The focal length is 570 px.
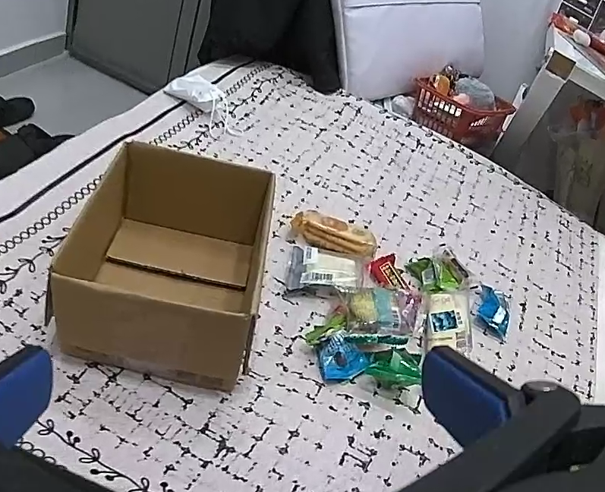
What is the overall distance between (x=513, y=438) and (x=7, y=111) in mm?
1550

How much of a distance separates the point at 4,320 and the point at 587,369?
0.63 metres

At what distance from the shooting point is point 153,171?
21.70 inches

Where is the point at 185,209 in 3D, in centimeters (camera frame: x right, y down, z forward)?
(-12.1, -3.7, 57.5)

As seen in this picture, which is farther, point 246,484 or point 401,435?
point 401,435

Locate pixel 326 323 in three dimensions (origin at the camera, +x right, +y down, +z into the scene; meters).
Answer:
(0.023, 0.071, 0.517)

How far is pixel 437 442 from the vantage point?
0.47 metres

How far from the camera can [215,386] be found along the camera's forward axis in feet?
1.49

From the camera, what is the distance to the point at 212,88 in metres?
0.77

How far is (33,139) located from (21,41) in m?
0.54

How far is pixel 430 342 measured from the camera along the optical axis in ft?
1.75

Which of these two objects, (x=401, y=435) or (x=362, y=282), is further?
(x=362, y=282)

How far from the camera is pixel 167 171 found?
0.55m

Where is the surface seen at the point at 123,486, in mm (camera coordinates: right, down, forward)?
(-125, 176, 368)

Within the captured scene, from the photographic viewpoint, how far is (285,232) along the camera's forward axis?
637mm

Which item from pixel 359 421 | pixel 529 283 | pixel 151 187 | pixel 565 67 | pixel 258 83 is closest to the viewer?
pixel 359 421

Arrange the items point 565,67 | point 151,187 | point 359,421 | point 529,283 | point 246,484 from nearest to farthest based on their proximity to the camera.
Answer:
point 246,484
point 359,421
point 151,187
point 529,283
point 565,67

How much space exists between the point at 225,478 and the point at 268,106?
57.8 cm

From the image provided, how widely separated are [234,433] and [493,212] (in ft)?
1.70

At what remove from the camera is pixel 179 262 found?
0.56 m

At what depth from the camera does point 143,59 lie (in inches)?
65.02

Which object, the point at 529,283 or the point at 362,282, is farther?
the point at 529,283

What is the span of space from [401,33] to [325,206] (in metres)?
0.42
